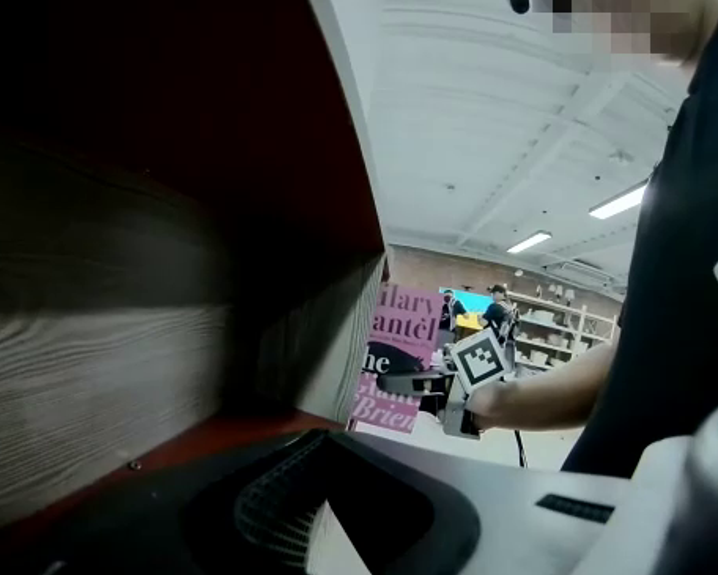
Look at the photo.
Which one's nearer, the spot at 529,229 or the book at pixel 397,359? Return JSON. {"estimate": "book at pixel 397,359"}
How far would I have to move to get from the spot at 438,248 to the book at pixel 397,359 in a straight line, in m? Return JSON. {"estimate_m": 4.673}
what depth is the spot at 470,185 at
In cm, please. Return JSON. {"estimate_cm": 295.1}
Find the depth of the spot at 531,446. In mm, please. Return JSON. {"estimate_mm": 2087}
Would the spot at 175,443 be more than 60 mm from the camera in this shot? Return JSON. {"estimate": true}
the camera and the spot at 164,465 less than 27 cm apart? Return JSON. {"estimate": true}
